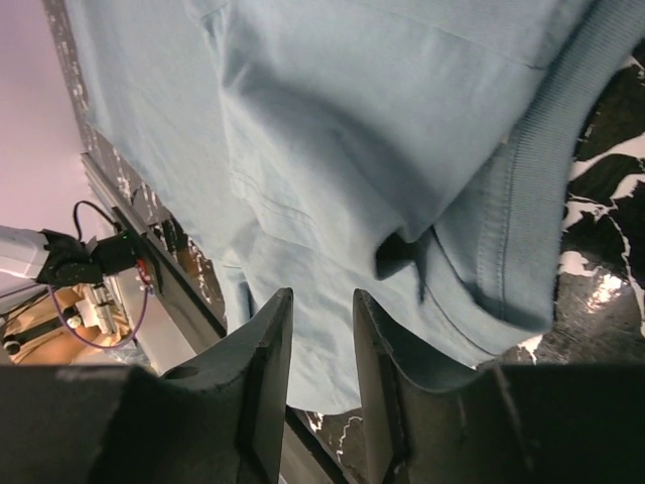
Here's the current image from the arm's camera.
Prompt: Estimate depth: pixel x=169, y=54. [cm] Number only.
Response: 33.7

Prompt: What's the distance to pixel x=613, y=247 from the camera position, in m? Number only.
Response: 0.130

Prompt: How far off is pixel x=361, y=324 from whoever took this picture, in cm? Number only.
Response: 12.1

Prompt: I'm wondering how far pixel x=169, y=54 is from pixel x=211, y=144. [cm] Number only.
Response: 8.8

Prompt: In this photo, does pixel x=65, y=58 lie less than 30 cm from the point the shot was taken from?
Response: no

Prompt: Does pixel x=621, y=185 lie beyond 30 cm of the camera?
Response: no

